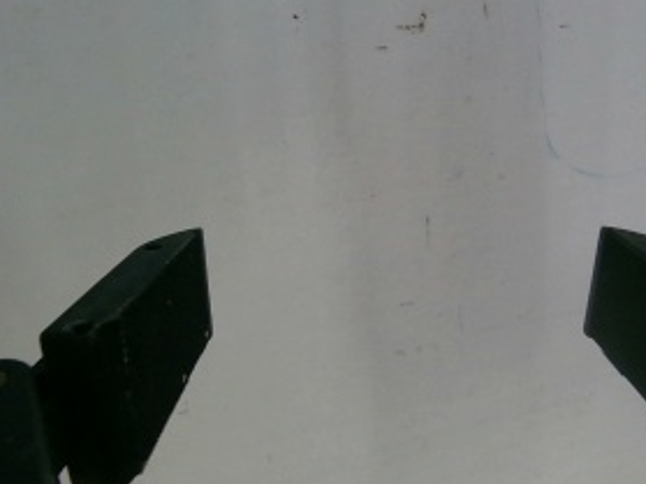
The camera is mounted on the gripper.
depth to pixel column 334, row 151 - 0.24 meters
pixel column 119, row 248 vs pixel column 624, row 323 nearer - pixel column 624, row 323
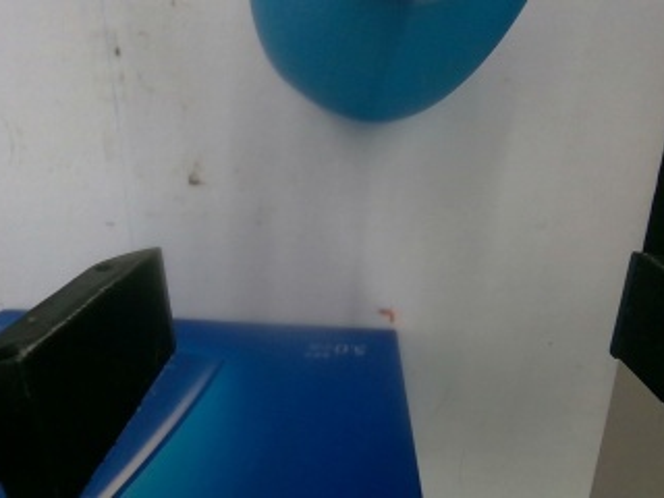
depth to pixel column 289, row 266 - 0.27 meters
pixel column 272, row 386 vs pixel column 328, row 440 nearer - pixel column 328, row 440
